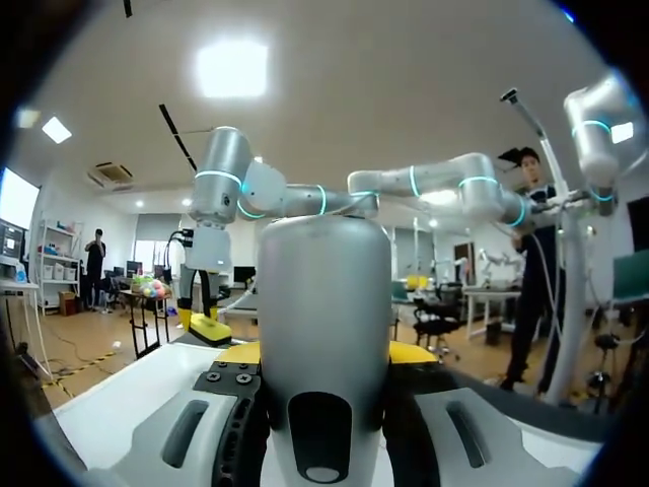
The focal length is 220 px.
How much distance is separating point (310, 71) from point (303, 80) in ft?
0.430

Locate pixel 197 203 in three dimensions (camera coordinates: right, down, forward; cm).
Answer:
(-23.4, -8.4, 32.2)

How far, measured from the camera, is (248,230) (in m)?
4.898

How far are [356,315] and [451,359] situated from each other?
2.642 m

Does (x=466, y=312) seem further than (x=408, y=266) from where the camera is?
No

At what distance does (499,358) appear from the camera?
5.254 feet

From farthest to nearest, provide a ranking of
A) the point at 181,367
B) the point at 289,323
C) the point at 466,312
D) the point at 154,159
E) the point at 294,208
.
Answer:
the point at 466,312 > the point at 154,159 > the point at 294,208 > the point at 181,367 > the point at 289,323

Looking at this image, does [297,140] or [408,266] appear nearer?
[297,140]

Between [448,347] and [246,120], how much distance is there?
3748 mm

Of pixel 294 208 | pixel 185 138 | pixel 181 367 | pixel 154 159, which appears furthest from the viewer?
pixel 154 159

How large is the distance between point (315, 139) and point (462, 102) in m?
1.814

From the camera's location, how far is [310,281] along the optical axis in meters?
0.065

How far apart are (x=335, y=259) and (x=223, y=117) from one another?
2591mm

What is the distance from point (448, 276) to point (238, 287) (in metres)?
4.857

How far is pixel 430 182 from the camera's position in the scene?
561mm

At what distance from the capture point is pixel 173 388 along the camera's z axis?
0.229 m

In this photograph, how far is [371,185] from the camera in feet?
2.204

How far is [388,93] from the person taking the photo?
1.608 metres

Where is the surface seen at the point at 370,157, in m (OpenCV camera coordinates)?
(0.590, -1.335, 2.832)

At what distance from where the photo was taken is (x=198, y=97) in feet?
4.687

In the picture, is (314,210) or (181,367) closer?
(181,367)

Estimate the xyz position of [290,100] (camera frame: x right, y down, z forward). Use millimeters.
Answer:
(-388, -1502, 1743)

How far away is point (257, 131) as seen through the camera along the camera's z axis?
7.185 feet
